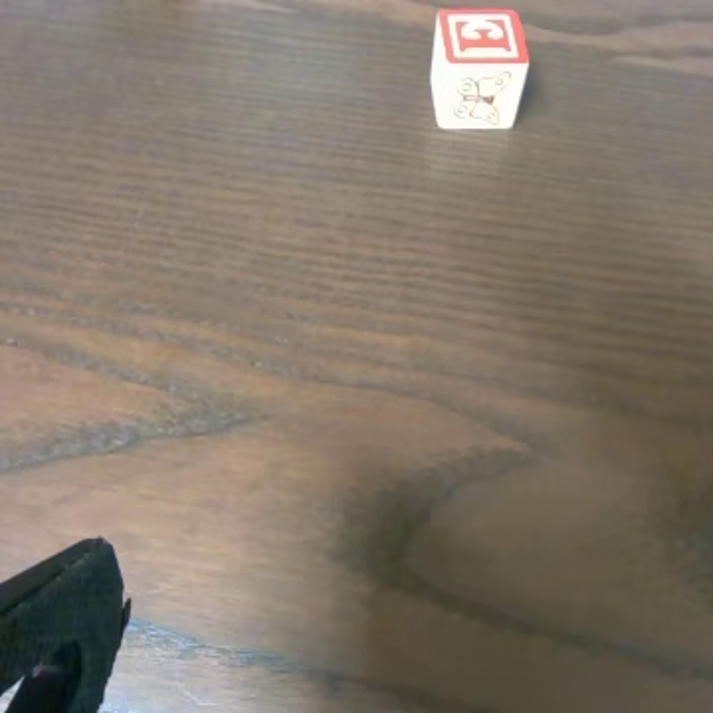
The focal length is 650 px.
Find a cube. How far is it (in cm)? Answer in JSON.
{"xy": [480, 66], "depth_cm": 22.2}
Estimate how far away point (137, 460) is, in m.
0.182
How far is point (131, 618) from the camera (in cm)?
16.4
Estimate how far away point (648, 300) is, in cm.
21.9
